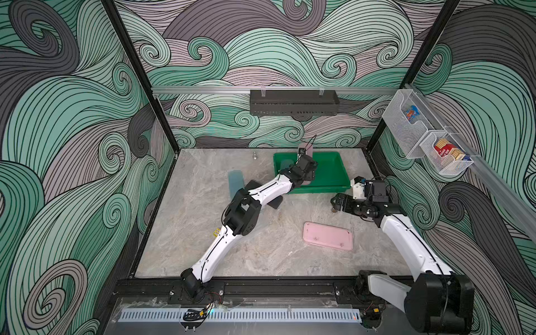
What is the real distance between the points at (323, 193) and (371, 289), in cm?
46.8
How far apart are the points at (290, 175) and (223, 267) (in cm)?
45.8
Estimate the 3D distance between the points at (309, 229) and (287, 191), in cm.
25.1
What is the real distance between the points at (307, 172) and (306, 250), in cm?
33.0
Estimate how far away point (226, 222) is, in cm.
64.9
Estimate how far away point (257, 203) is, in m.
0.620
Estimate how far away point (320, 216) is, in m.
0.957
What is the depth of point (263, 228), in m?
0.909
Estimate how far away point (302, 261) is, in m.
0.826
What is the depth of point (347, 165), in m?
1.156
